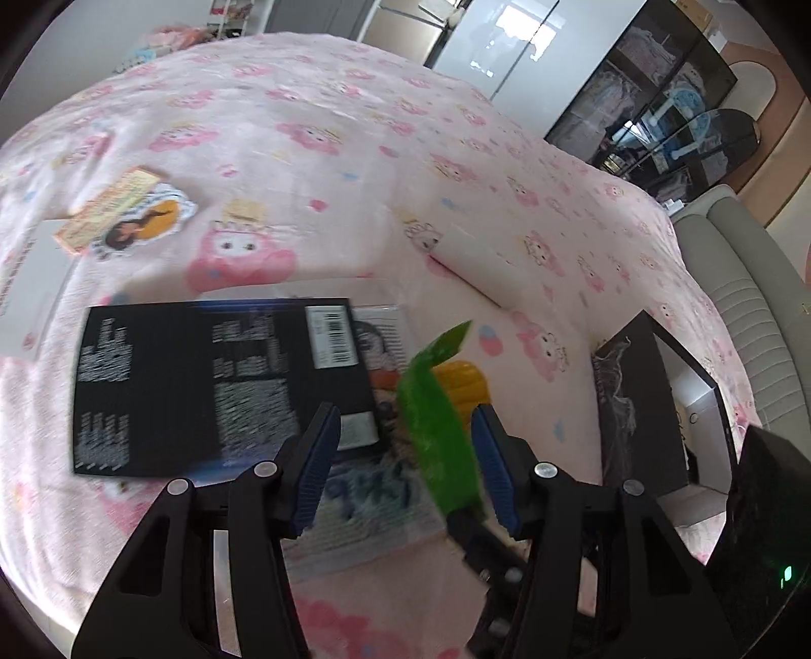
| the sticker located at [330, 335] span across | 1 in. |
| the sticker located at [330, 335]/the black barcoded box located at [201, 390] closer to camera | The black barcoded box. |
